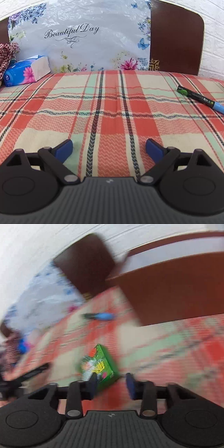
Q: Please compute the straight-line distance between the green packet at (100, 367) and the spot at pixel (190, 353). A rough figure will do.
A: 12cm.
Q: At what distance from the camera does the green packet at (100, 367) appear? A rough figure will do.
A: 17cm.
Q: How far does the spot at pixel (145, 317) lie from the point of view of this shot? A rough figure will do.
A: 23cm.
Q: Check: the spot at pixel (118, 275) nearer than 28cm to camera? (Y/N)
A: Y.
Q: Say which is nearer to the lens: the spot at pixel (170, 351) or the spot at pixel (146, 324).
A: The spot at pixel (170, 351).
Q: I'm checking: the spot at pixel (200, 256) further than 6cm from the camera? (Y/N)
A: Y.
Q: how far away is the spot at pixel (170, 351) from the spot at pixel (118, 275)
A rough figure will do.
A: 13cm.
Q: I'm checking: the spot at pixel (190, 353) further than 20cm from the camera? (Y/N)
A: N.
